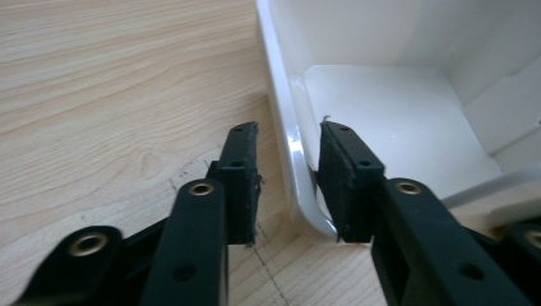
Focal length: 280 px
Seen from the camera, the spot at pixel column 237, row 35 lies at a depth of 22 cm.
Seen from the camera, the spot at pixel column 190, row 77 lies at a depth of 19 cm.
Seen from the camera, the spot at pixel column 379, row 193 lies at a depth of 8 cm.
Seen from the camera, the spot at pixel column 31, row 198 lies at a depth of 13 cm.
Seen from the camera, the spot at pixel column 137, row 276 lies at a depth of 6 cm.
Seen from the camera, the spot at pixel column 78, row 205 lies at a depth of 13 cm.
